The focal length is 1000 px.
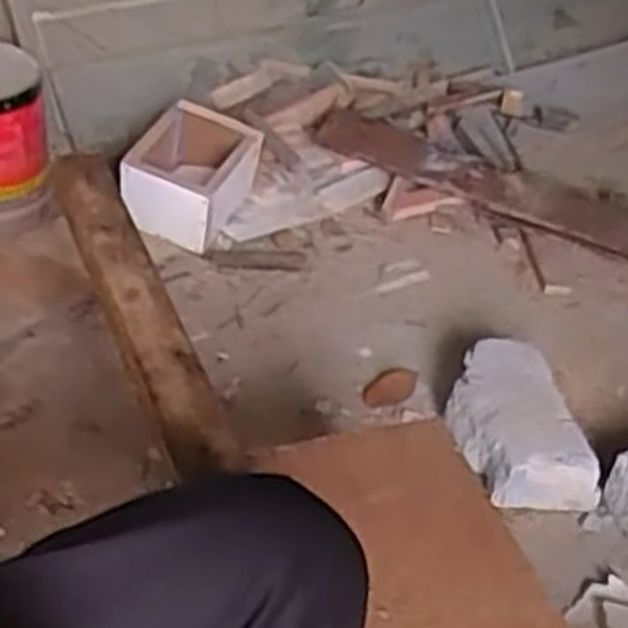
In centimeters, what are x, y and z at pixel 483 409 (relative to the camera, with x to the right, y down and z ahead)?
(18.0, 10.1, 104.2)

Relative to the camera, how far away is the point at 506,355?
1.111 metres

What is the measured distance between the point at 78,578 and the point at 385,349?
78.7cm

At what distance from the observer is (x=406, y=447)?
0.759 meters

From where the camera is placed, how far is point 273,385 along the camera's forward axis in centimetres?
114.3

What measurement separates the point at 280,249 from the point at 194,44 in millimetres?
390

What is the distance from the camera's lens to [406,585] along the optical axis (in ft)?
2.207

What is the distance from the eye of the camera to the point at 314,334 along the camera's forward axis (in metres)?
1.225

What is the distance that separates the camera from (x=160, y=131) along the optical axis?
1376 mm

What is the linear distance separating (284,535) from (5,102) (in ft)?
3.191

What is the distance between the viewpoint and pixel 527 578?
681 mm

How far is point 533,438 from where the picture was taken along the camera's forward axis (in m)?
1.007

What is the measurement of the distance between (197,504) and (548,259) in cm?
101.1

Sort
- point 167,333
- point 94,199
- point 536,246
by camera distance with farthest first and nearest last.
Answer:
point 536,246
point 94,199
point 167,333

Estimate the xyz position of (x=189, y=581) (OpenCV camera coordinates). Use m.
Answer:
(-0.057, 0.124, 0.463)

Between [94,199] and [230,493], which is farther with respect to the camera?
[94,199]

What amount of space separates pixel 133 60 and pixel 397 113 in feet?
1.428

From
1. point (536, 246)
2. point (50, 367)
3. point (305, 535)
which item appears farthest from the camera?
point (536, 246)

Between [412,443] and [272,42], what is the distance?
985 millimetres

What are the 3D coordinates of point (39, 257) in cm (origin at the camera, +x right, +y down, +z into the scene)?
(-34.4, -7.1, 128.3)

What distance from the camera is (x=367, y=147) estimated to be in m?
1.521

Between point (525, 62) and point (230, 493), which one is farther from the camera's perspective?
point (525, 62)

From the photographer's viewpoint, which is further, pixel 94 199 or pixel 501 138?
pixel 501 138
